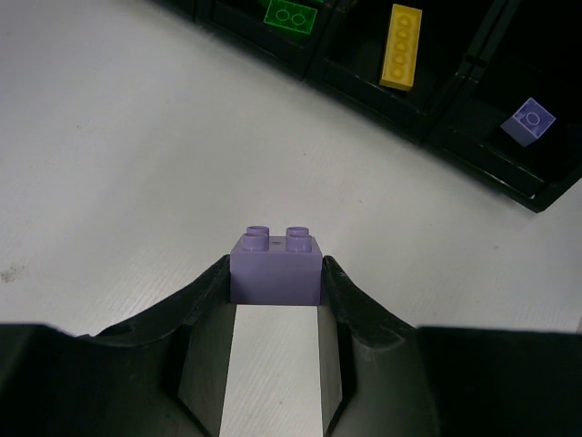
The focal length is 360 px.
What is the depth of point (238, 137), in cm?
33.4
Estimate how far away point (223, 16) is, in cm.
32.2
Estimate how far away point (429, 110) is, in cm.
29.5
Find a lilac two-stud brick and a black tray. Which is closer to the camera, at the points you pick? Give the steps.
Lilac two-stud brick: at (275, 264), depth: about 12.1 cm
Black tray: at (364, 91), depth: about 31.0 cm
Compare the depths: 12.1 < 31.0
Answer: lilac two-stud brick
